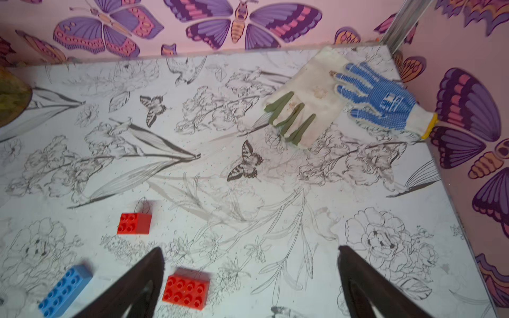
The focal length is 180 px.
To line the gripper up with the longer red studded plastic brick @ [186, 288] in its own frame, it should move 10.0 centimeters left and 20.6 centimeters down.
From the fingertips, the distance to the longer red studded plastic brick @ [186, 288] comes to 24.9 centimeters.
